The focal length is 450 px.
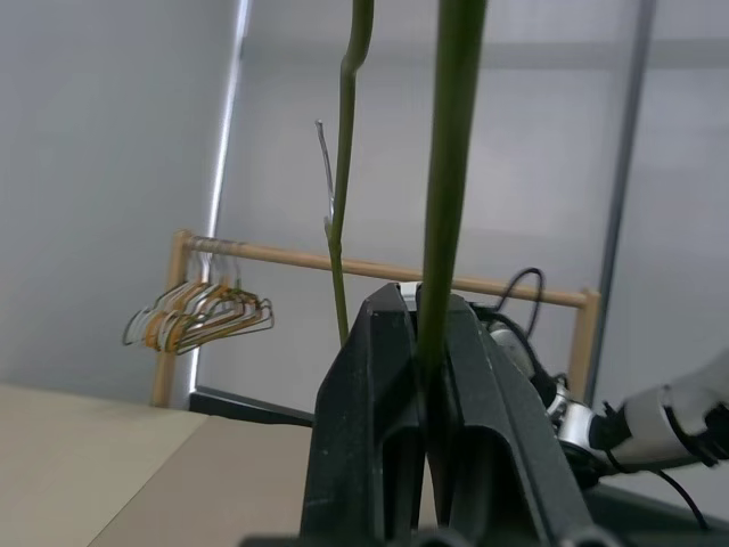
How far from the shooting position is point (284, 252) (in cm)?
82.2

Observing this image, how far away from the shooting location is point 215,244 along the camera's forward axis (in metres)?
0.835

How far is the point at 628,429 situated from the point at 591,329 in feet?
1.217

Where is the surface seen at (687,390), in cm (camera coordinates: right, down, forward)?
(27.4, 9.8, 37.7)

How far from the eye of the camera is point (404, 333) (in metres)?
0.071

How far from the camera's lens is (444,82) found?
6.3cm

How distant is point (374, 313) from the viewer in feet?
0.249

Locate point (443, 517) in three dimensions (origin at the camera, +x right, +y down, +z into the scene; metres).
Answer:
(0.012, 0.036, 0.066)

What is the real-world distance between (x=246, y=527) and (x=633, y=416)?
41.6 centimetres

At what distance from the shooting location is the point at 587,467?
0.420m

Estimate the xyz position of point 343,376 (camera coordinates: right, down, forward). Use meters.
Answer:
(-0.003, 0.015, 0.067)

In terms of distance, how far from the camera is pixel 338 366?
0.225 feet

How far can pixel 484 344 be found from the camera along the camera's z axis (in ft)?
0.229

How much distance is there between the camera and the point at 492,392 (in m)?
0.062

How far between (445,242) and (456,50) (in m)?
0.026

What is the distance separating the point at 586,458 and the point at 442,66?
45.4 centimetres

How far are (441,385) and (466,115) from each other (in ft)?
0.126

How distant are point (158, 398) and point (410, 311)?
881 mm
